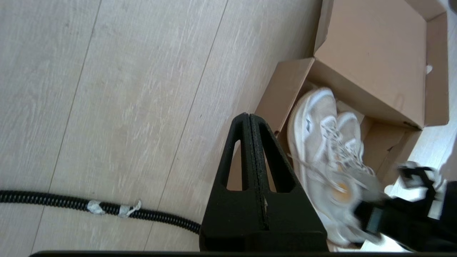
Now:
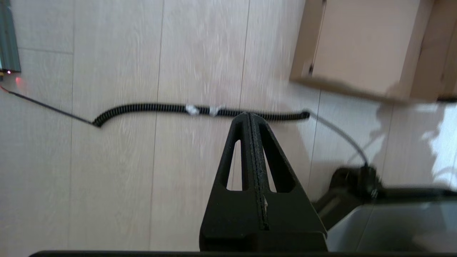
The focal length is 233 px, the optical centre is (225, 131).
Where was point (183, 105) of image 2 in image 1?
[86, 200]
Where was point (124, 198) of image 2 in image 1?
out of view
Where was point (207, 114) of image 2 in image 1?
[116, 214]
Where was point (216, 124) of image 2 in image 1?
[126, 222]
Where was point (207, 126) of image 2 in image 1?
[114, 223]
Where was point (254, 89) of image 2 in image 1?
[181, 189]
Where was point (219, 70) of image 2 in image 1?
[141, 163]
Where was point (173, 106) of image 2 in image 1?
[72, 200]
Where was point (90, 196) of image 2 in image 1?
out of view
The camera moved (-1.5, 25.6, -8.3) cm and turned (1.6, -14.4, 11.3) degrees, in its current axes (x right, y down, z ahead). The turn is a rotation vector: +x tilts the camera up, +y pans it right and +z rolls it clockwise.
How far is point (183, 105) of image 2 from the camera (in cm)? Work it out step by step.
Match in image 1: (86, 200)
Lens distortion: small
Without the rotation = (86, 200) rotated by (-1.6, 14.4, -11.3) degrees = (170, 218)
Parallax in y = 218 - 105 = 113 px
Pixels from centre = 218 - 131 = 87 px
Depth = (focal length * move down - pixels from centre * move ahead) / parallax = (233 * 25.6 - 87 * (-8.3)) / 113 = (5964.8 - (-722.1)) / 113 = 6686.9 / 113 = 59.2 cm
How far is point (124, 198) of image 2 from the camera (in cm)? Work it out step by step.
Match in image 1: out of view, so can't triangulate
Depth by eye ≈ 62.0 cm
